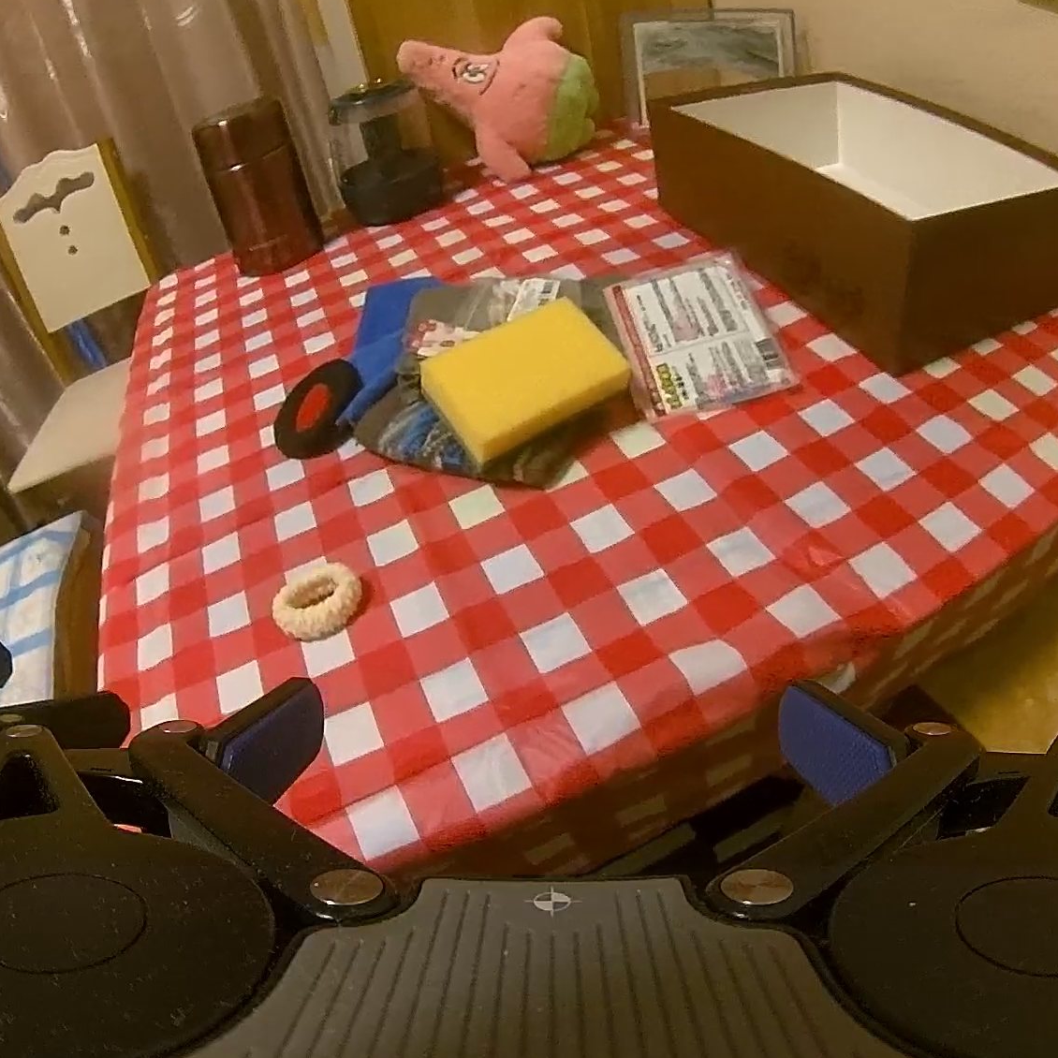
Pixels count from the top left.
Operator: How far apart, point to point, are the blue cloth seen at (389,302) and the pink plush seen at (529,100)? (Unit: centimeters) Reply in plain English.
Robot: The segment joining the blue cloth seen at (389,302) and the pink plush seen at (529,100) has a length of 34.9 cm.
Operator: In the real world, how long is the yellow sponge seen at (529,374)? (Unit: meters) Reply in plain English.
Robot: Tip to tip, the yellow sponge seen at (529,374) measures about 0.111 m.
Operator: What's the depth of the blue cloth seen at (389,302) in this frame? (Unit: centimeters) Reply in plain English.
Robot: Along the camera's viewing axis, the blue cloth seen at (389,302) is 55.4 cm out.
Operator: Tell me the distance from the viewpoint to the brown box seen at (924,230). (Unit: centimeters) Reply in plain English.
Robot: The camera is separated from the brown box seen at (924,230) by 34.5 cm.
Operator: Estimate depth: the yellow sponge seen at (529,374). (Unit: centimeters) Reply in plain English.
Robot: The estimated depth of the yellow sponge seen at (529,374) from the camera is 40.3 cm.
